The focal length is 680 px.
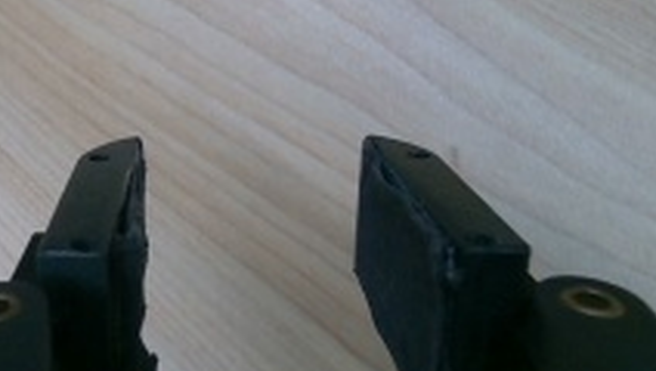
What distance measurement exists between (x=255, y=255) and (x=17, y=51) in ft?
0.269

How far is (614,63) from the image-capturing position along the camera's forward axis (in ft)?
0.527

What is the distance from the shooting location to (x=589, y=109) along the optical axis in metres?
0.158

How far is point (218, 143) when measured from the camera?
6.18 inches

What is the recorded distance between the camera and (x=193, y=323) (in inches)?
5.85

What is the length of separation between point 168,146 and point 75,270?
9.1 cm

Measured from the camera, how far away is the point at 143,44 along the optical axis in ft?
0.533

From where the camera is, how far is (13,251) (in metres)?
0.151

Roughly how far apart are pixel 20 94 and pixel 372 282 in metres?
0.110

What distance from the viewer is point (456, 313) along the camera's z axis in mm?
76

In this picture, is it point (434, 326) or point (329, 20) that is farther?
point (329, 20)

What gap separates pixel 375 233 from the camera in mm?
97

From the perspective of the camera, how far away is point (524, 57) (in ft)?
0.529

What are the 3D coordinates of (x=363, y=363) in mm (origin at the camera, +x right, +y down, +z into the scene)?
(7, 37, 147)

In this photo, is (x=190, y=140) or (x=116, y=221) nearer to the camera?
(x=116, y=221)

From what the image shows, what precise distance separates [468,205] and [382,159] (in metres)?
0.017

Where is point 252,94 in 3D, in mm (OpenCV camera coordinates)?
(-18, -22, 160)

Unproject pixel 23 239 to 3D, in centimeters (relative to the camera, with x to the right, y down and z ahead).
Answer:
(-7.3, 1.3, 15.2)

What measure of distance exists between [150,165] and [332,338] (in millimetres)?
57

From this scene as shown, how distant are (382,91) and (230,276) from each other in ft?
0.180

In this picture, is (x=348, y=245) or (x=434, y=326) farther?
(x=348, y=245)
